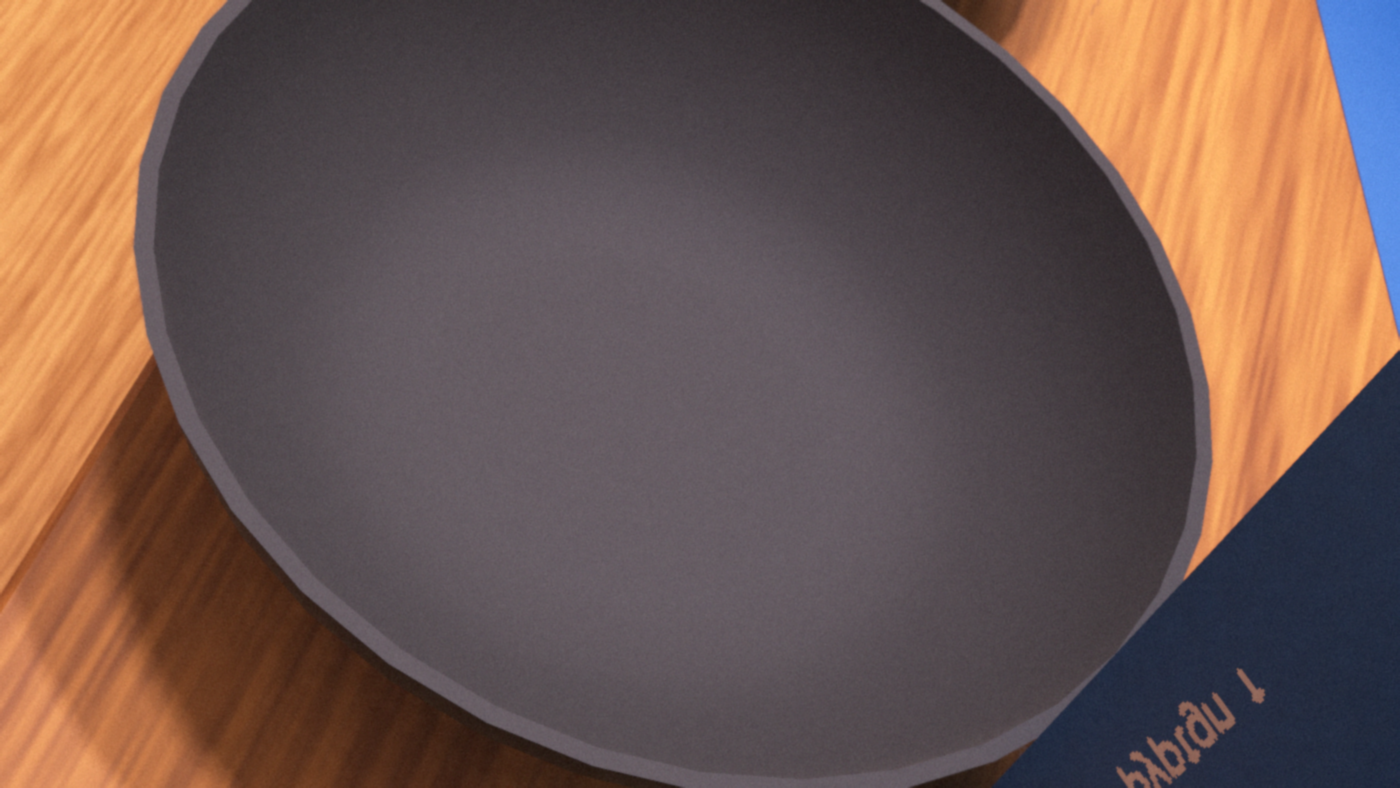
**What's the camera's distance to the bowl at 677,371?
1. 94.6cm 2. 207.4cm 3. 454.7cm 4. 43.1cm**
4.

**How distant is the bowl at 677,371 from the point at 665,394?**
0.6cm

**How much is the distance from the point at 961,3 to the point at 126,204?
1. 171.9cm 2. 373.3cm 3. 79.2cm 4. 36.4cm**
3.

**Find which of the point at 1029,280 and the point at 126,204 lies farther from the camera.
1. the point at 1029,280 2. the point at 126,204**
2.

